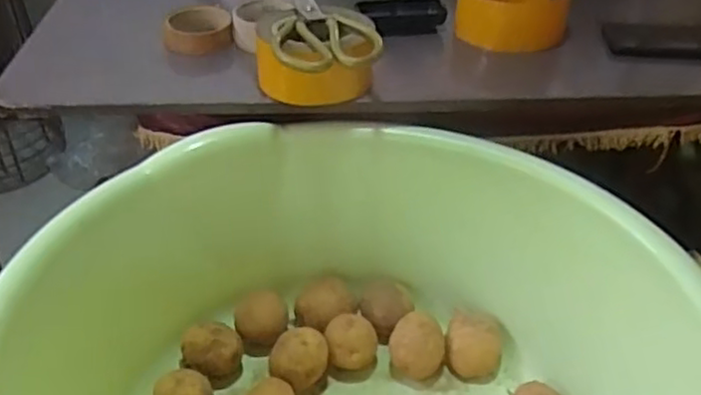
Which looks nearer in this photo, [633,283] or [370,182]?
[633,283]

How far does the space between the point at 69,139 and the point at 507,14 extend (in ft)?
4.39

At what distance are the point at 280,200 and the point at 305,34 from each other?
7.62 inches

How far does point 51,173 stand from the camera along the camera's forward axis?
5.595 feet

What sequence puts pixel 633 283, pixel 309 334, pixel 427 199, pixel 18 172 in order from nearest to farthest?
1. pixel 633 283
2. pixel 309 334
3. pixel 427 199
4. pixel 18 172

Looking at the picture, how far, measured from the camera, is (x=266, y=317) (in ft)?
2.52

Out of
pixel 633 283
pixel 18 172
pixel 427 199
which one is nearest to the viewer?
pixel 633 283

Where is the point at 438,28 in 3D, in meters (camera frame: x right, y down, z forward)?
(0.114, -0.218, 0.900)

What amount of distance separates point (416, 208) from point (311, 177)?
0.13m

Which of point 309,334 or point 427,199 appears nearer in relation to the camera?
point 309,334

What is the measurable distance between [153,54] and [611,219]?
0.55 meters

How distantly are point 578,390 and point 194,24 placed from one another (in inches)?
22.81

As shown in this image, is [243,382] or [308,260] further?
[308,260]

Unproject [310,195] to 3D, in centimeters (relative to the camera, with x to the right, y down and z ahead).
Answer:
(-4.6, -0.3, 79.2)

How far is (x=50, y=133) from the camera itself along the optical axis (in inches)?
67.96

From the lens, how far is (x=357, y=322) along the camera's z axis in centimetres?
73.5

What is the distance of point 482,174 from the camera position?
0.74 meters

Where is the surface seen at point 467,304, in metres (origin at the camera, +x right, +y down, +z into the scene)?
(0.133, 0.122, 0.797)

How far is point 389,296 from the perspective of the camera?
77.9cm

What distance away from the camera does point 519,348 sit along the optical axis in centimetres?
75.6

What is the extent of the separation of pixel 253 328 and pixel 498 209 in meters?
0.30

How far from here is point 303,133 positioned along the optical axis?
75.0 cm

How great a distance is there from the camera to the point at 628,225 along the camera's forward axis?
0.63 m
